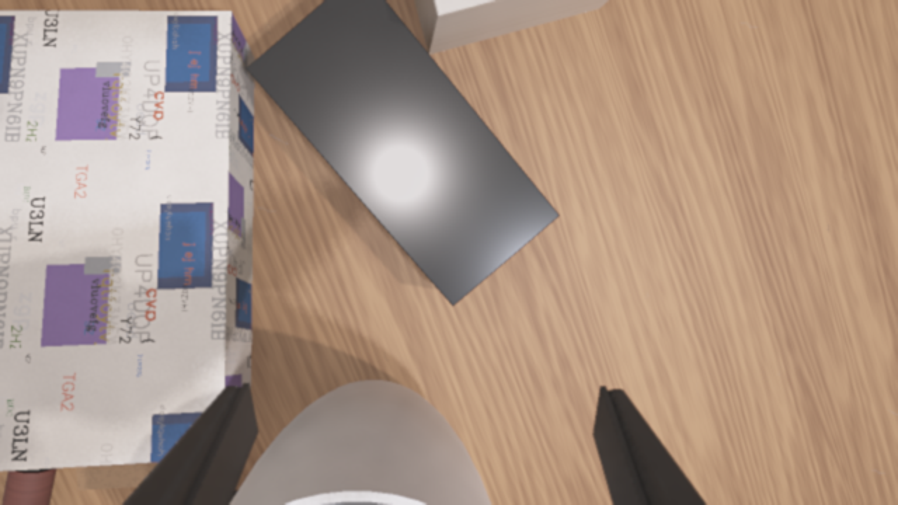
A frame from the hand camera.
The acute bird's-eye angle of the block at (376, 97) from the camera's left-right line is 50°.
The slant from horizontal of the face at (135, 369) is 17°.
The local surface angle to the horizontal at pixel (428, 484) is 90°.
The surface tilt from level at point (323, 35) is 0°.
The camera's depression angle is 82°.
